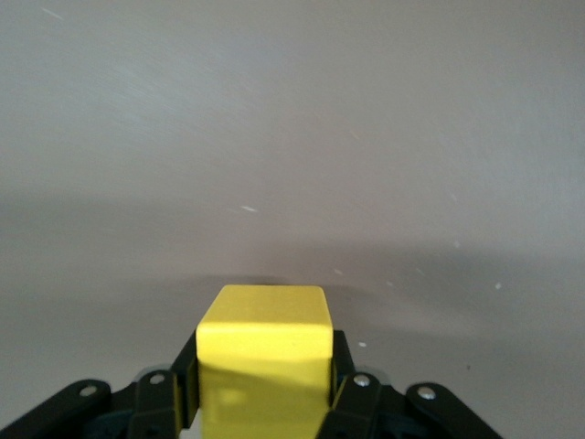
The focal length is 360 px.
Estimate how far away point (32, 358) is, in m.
0.218
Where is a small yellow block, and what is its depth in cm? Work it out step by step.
Location: (265, 336)
Endpoints: (198, 362), (330, 362)
Size in pixels = 330 - 198 = 132 px
Physical size: about 4.7 cm
Distance from the camera = focal length * physical size / size in pixels = 360 * 4.7 / 132 = 12.8 cm
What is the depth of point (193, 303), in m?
0.210
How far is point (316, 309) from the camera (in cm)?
14.3
